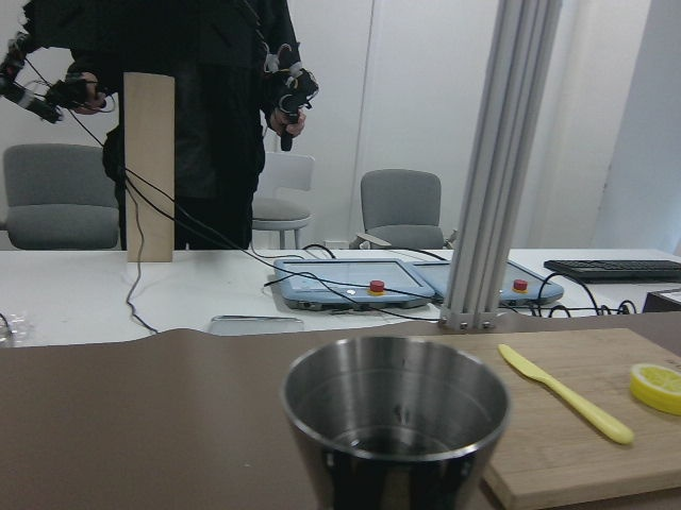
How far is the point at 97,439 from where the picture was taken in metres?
0.372

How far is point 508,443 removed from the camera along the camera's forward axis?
1.267 ft

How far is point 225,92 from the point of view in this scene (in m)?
1.324

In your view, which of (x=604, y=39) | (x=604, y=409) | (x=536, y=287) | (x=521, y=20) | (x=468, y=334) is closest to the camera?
(x=604, y=409)

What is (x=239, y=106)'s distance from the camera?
1366 millimetres

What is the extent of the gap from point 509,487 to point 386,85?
236.6cm

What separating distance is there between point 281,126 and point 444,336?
89.1 cm

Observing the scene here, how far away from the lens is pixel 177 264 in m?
1.088

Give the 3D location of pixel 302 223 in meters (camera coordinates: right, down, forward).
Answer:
(-0.145, -0.130, 1.873)

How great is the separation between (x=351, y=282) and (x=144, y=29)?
0.633m

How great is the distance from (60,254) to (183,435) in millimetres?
863

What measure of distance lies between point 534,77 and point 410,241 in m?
1.658

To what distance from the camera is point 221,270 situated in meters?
1.075

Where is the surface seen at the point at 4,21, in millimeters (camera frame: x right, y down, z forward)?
(-1294, -910, 1887)

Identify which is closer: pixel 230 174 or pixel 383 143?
pixel 230 174

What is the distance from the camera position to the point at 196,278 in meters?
1.012

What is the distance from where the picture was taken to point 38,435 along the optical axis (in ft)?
1.214

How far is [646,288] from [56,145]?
6.790ft

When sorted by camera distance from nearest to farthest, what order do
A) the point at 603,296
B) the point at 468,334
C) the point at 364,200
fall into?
the point at 468,334 → the point at 603,296 → the point at 364,200

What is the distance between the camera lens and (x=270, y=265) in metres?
1.140

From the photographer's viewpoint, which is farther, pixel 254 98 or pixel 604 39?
pixel 604 39

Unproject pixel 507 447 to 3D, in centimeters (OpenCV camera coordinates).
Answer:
(12.8, 14.6, 38.0)

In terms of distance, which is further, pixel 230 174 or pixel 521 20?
pixel 230 174
